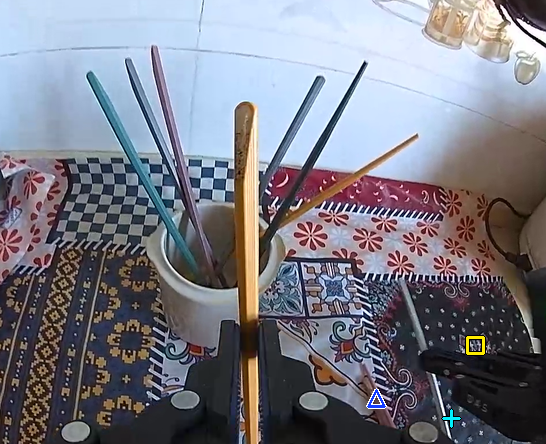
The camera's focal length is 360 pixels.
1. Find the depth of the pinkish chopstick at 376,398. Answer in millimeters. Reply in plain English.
The depth of the pinkish chopstick at 376,398 is 282 millimetres.
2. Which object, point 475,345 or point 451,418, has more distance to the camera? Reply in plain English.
Of point 475,345 and point 451,418, the one sitting further away is point 475,345.
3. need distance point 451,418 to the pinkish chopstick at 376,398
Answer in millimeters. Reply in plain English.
Point 451,418 and the pinkish chopstick at 376,398 are 92 millimetres apart.
